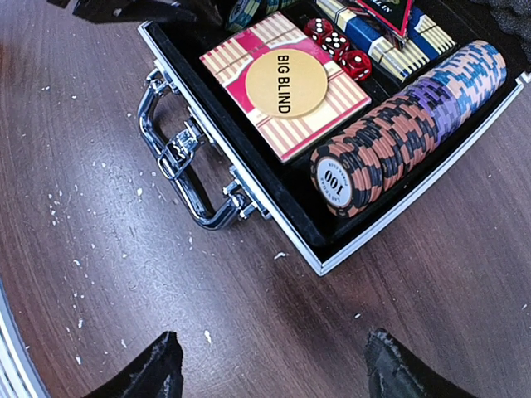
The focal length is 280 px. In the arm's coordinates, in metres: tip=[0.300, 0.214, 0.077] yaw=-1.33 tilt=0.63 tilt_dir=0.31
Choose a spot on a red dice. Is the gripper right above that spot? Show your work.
Red dice: at (354, 62)
Going straight down, the gripper lands at: (279, 313)
Offset right in the picture ≈ 0.053 m
Offset up in the picture ≈ 0.155 m
Picture right, in the arm's axes = (cos(yaw), sin(yaw)) = (cos(-1.33), sin(-1.33)) = (0.238, -0.971)
Picture up, in the arm's axes = (-sin(yaw), cos(yaw)) = (0.971, 0.238)
Move = offset right × picture right + offset up × picture up = 0.053 × (0.238, -0.971) + 0.155 × (0.971, 0.238) = (0.163, -0.015) m
New position = tip + move = (0.300, 0.214) + (0.163, -0.015) = (0.463, 0.199) m
Distance to move = √(0.163² + (-0.015)²) = 0.164 m
Lined up (within 0.02 m)? 0.164 ≥ 0.02, so no
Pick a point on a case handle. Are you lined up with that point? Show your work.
Case handle: at (174, 153)
Going straight down, the gripper lands at: (279, 313)
Offset right in the picture ≈ -0.059 m
Offset up in the picture ≈ 0.094 m
Picture right, in the arm's axes = (cos(yaw), sin(yaw)) = (cos(-1.33), sin(-1.33)) = (0.238, -0.971)
Picture up, in the arm's axes = (-sin(yaw), cos(yaw)) = (0.971, 0.238)
Move = offset right × picture right + offset up × picture up = -0.059 × (0.238, -0.971) + 0.094 × (0.971, 0.238) = (0.077, 0.080) m
New position = tip + move = (0.300, 0.214) + (0.077, 0.080) = (0.377, 0.294) m
Distance to move = √(0.077² + 0.080²) = 0.111 m
Lined up (within 0.02 m)? 0.111 ≥ 0.02, so no
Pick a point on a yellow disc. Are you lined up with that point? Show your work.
Yellow disc: at (286, 82)
Going straight down, the gripper lands at: (279, 313)
Offset right in the picture ≈ 0.007 m
Offset up in the picture ≈ 0.129 m
Picture right, in the arm's axes = (cos(yaw), sin(yaw)) = (cos(-1.33), sin(-1.33)) = (0.238, -0.971)
Picture up, in the arm's axes = (-sin(yaw), cos(yaw)) = (0.971, 0.238)
Move = offset right × picture right + offset up × picture up = 0.007 × (0.238, -0.971) + 0.129 × (0.971, 0.238) = (0.127, 0.024) m
New position = tip + move = (0.300, 0.214) + (0.127, 0.024) = (0.427, 0.238) m
Distance to move = √(0.127² + 0.024²) = 0.129 m
Lined up (within 0.02 m)? 0.129 ≥ 0.02, so no
